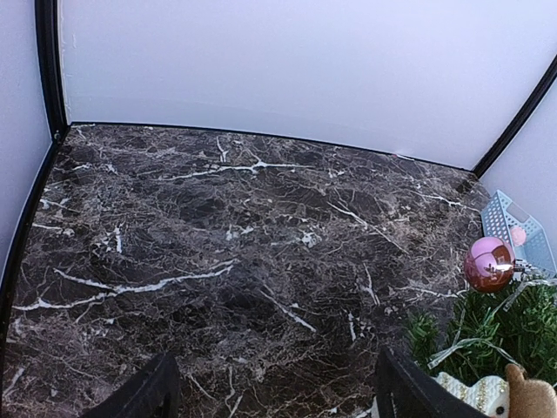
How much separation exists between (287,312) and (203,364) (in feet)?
0.399

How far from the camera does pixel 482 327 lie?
15.5cm

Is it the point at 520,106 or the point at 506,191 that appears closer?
the point at 520,106

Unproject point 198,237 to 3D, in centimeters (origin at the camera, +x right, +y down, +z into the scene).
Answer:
(-9.5, 3.5, 38.5)

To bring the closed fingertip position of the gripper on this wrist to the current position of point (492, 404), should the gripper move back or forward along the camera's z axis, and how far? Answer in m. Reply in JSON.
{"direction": "forward", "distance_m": 0.020}

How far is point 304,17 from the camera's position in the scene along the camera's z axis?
433 mm

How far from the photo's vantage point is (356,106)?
1.965 feet

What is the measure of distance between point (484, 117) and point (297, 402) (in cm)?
86.2

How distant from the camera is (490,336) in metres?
0.151

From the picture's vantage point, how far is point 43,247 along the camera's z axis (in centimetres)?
30.0

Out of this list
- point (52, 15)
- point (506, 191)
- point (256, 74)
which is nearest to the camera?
point (52, 15)

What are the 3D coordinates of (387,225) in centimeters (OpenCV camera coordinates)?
(21.0, 2.8, 51.0)

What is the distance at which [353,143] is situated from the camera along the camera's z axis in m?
0.679

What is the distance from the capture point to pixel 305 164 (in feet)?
1.818

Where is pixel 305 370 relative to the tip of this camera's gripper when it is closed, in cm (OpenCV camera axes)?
(3.6, 12.8, 21.4)

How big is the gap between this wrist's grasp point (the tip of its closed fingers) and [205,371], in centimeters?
22.8

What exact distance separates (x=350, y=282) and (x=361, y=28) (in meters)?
0.441

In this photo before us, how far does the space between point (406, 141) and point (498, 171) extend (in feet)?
1.399

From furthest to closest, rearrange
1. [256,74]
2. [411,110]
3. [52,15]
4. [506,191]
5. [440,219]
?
[506,191] → [411,110] → [440,219] → [256,74] → [52,15]

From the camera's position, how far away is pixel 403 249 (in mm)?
484

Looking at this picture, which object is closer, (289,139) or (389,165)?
(289,139)

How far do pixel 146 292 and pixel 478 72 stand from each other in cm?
82.5

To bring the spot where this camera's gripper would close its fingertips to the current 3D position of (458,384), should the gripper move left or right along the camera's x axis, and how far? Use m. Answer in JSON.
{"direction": "right", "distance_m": 0.110}

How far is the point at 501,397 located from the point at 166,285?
1.098 ft

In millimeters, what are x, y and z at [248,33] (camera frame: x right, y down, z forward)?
(-38, -296, 440)

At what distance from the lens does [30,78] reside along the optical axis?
33.2 centimetres

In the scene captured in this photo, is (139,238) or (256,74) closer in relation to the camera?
(139,238)
